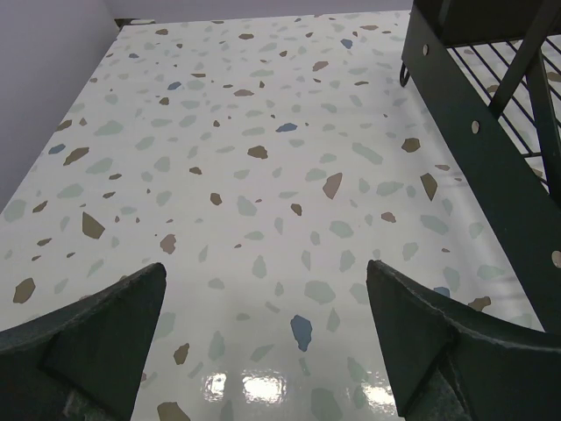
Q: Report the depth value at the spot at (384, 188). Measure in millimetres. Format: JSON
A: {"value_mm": 264}
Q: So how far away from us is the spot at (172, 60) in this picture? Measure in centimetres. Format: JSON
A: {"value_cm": 39.7}
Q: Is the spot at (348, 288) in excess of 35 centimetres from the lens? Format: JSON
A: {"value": false}
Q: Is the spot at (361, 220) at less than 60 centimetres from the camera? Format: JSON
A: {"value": true}
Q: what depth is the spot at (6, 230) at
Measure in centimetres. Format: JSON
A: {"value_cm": 27.0}
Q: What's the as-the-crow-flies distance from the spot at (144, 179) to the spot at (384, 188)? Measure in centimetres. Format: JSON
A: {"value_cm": 19.9}
